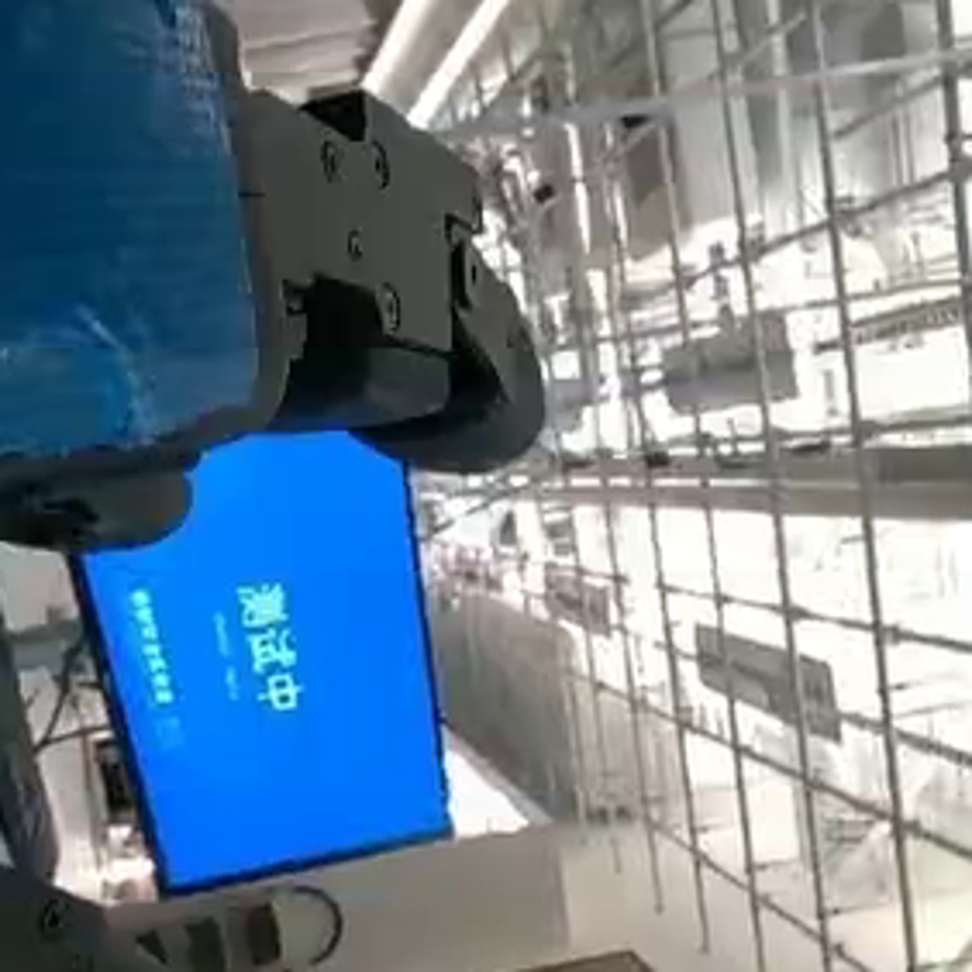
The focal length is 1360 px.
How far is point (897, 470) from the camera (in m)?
3.732
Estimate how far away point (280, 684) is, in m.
1.295
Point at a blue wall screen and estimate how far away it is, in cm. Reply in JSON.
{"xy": [260, 663], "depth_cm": 128.5}
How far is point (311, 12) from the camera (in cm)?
504.3
